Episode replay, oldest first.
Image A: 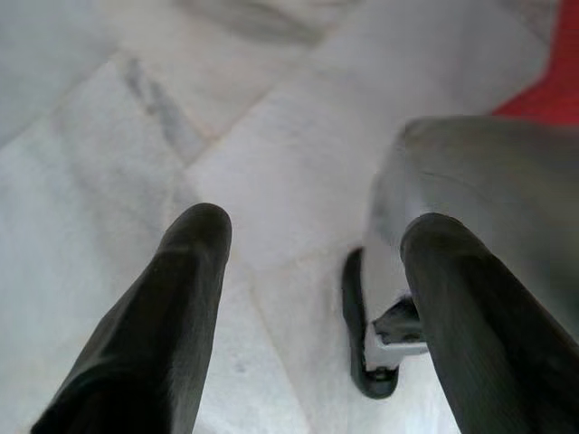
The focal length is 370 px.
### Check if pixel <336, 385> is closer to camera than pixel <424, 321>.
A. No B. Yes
A

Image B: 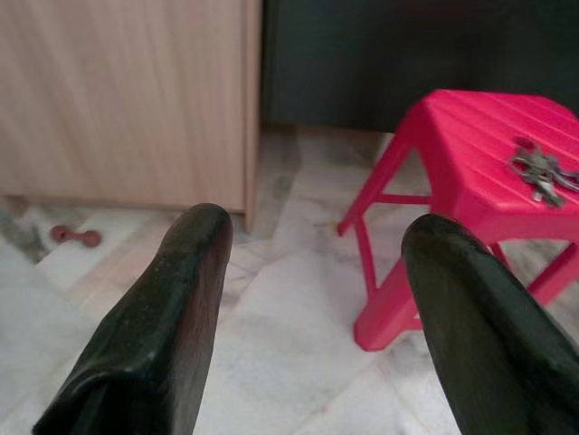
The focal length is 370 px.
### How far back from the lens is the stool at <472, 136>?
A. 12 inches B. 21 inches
B

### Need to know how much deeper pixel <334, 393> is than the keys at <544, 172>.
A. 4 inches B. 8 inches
B

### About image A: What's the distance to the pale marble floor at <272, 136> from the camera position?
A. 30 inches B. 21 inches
B

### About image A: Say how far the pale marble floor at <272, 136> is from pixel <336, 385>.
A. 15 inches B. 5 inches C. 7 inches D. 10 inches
A

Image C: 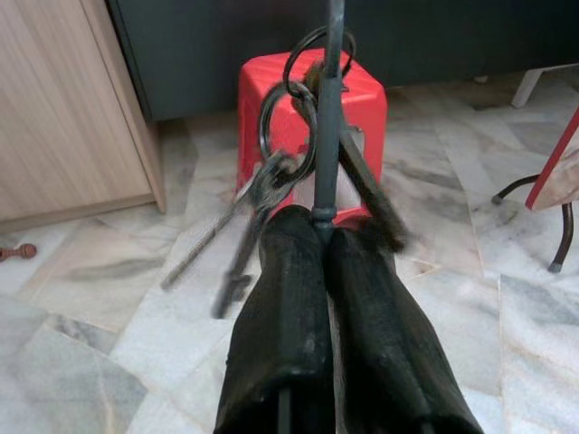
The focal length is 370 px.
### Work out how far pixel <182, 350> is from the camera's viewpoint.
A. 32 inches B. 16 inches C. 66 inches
A

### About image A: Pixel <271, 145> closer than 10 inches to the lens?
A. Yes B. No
B

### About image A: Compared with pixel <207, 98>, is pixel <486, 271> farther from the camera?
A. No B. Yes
A

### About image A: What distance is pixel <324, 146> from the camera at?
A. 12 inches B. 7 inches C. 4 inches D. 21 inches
D

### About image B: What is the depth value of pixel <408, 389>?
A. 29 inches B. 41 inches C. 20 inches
A

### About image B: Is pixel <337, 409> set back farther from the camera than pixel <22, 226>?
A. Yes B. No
B

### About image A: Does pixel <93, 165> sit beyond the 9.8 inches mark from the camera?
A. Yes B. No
A

